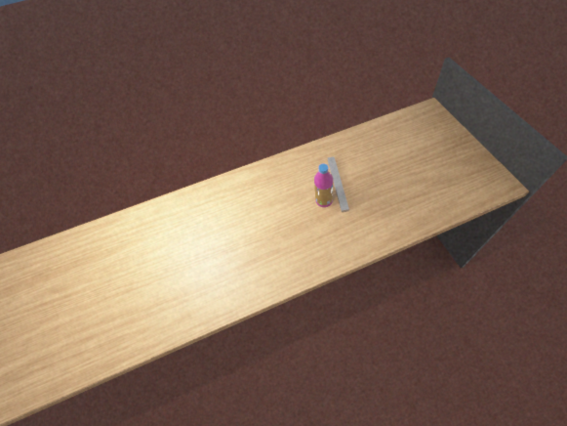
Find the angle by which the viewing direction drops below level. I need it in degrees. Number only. 59
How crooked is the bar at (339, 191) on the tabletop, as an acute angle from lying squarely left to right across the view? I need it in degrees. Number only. 83
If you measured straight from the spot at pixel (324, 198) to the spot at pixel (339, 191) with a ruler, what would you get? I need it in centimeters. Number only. 9
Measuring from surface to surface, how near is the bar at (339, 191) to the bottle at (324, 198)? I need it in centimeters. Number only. 2
